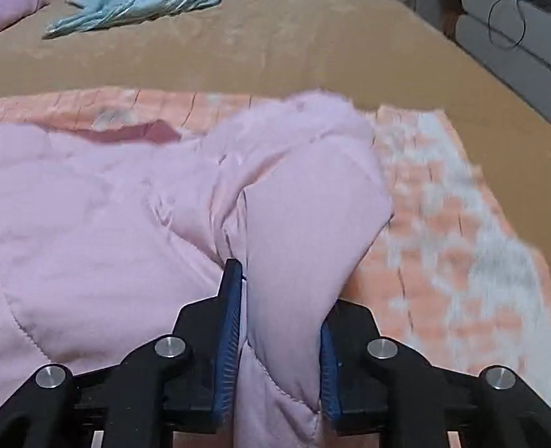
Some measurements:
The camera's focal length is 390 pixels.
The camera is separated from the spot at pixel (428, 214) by 0.36 metres.
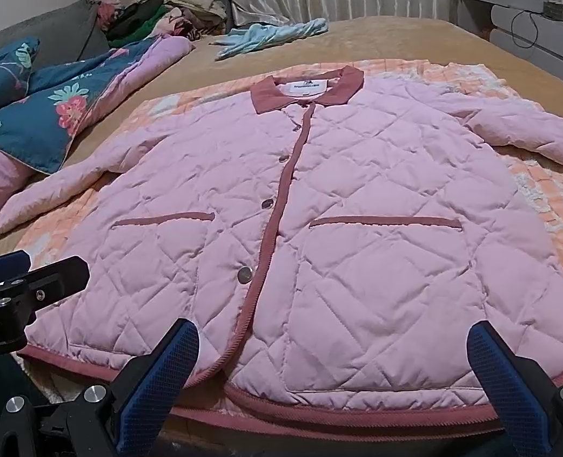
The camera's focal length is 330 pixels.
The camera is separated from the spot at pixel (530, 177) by 0.34 metres.
